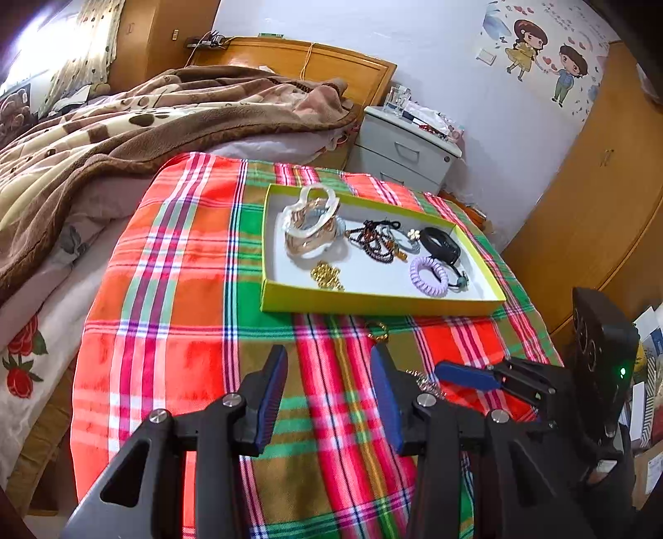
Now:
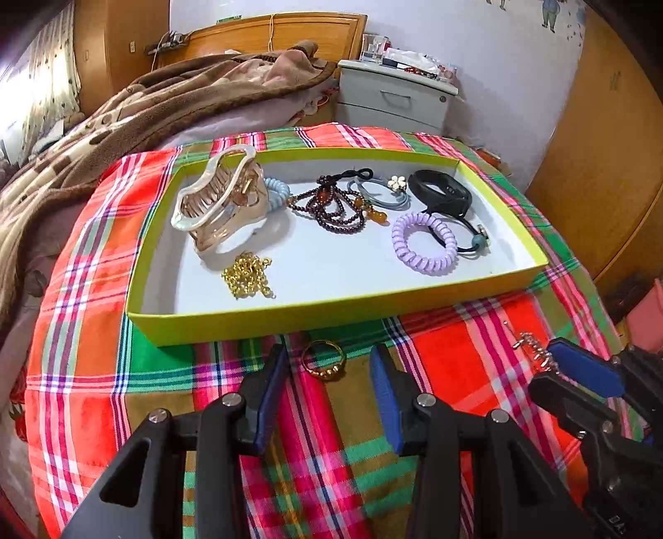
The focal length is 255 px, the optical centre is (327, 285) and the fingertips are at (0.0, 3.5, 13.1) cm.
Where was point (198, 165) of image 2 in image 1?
[280, 187]
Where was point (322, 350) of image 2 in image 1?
[373, 326]
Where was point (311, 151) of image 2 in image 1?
[357, 199]
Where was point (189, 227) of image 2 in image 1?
[298, 235]
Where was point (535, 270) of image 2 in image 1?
[496, 303]
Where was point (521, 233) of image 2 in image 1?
[491, 281]
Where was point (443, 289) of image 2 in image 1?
[438, 301]
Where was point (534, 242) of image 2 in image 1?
[499, 288]
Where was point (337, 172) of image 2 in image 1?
[377, 219]
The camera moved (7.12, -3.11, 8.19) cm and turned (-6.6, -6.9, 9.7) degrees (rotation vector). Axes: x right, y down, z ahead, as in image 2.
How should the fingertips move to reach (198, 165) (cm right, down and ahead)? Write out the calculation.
Same point in image 1: (280, 187)
Lens distortion: too large to triangulate
Estimated depth ≈ 18.1 cm
Right of the camera ≈ -11.1 cm
Down from the camera ≈ -10.3 cm
From the fingertips = (right, down, depth) - fingertips = (-11.1, -10.3, 18.1) - (0.0, 3.5, 13.1) = (-11.1, -13.8, 5.0) cm
Between the fingers? no
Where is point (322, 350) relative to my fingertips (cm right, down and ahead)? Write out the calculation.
Same point in image 1: (373, 326)
Lens distortion: small
Corrected for the turn = (373, 326) rotated by (6.6, 6.9, -9.7) degrees = (409, 286)
Shift in x = 409 - 322 = 87 px
Pixels from centre = 409 - 327 = 82 px
Depth = (focal length × move right - pixels from centre × move ahead) / shift = (255 × 7.12 - 82 × 8.19) / 87 = (1815.6 - 671.58) / 87 = 1144.02 / 87 = 13.1 cm
Right of the camera = (x - centre x) × depth / focal length = (322 - 327) × 13.1 / 255 = -0.3 cm
Down from the camera = (y - centre y) × depth / focal length = (350 - 285) × 13.1 / 255 = 3.3 cm
From the fingertips = (right, down, depth) - fingertips = (-0.3, 3.3, 13.1) - (0.0, 3.5, 13.1) = (-0.3, -0.2, 0.0) cm
Between the fingers? yes
